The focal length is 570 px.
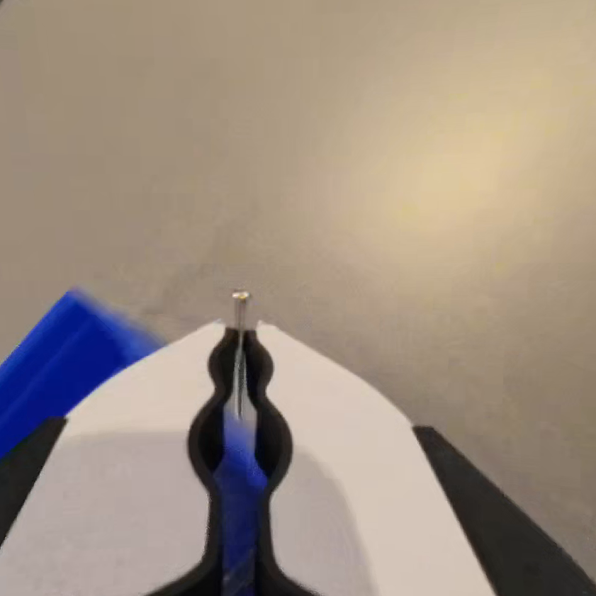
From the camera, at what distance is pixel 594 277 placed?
1.068ft

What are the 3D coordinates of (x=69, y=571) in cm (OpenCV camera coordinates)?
(-2.8, 3.4, 6.3)

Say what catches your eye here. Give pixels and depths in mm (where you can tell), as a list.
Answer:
- table (523, 25): 339 mm
- thin screw (240, 311)

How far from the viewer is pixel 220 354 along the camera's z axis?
0.112m

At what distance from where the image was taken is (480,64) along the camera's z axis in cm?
33.9

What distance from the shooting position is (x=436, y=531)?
0.075 metres

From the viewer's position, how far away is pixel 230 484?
32.3 centimetres

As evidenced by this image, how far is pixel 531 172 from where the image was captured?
13.08 inches

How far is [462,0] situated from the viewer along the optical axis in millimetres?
342

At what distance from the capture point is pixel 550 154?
13.08 inches
